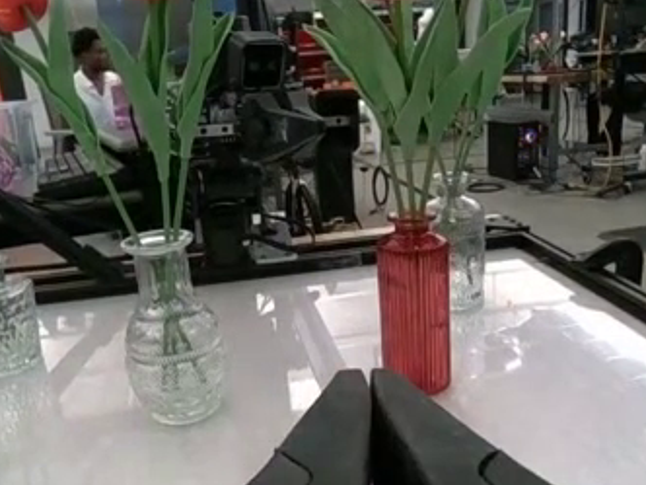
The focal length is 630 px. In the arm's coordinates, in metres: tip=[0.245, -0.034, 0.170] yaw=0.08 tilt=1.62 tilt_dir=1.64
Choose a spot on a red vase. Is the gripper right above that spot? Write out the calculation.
Red vase: at (413, 304)
Spot straight below the gripper: below the picture
Error right in the picture ≈ 0.056 m
Error up in the picture ≈ 0.324 m
Picture right, in the arm's axes = (cos(yaw), sin(yaw)) = (cos(0.08), sin(0.08)) = (0.997, 0.080)
Picture up, in the arm's axes = (-sin(yaw), cos(yaw)) = (-0.080, 0.997)
Move = error right * picture right + error up * picture up = 0.056 * (0.997, 0.080) + 0.324 * (-0.080, 0.997) = (0.030, 0.328) m
Goal = tip + move = (0.245, -0.034) + (0.030, 0.328) = (0.275, 0.294) m
Length of the move = sqrt(0.030^2 + 0.328^2) = 0.329 m
Lined up (within 0.02 m)? 0.329 >= 0.02, so no
